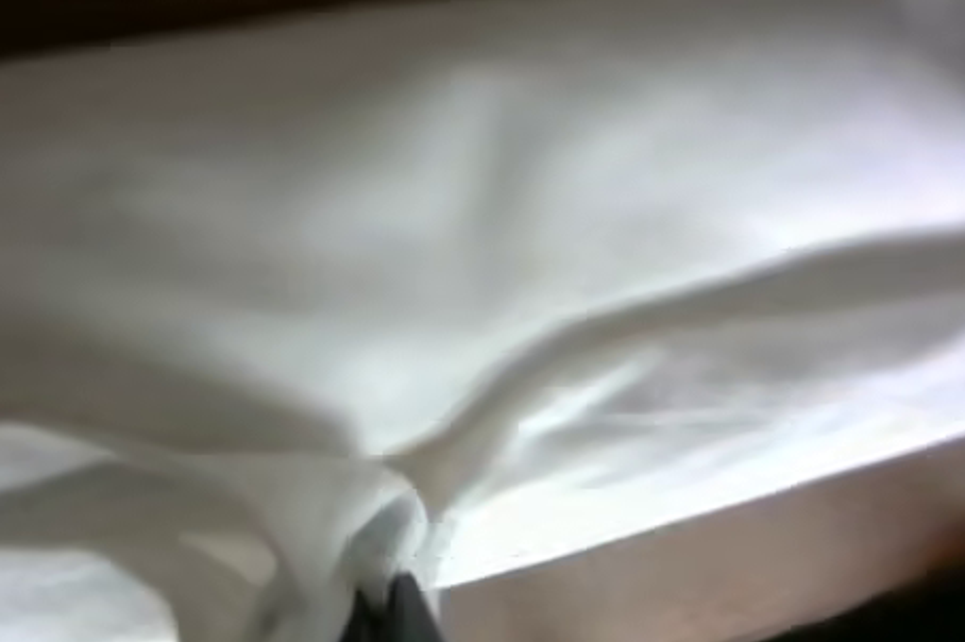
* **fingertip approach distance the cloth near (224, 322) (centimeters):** 3.6
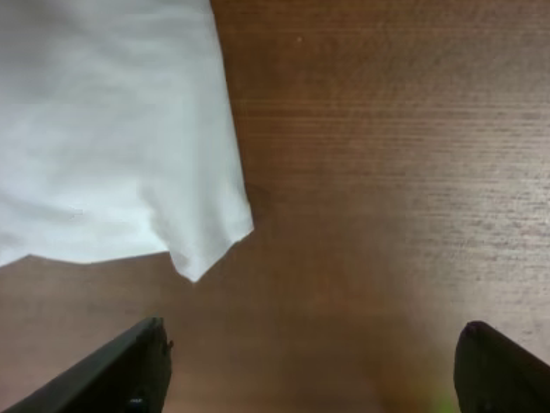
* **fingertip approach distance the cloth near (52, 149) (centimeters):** 11.1
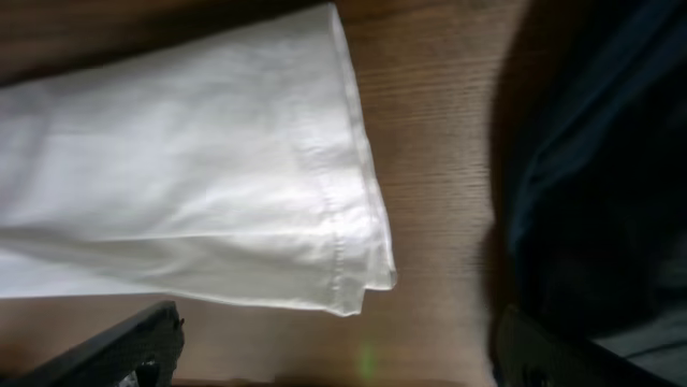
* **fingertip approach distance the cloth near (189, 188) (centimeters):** 9.0
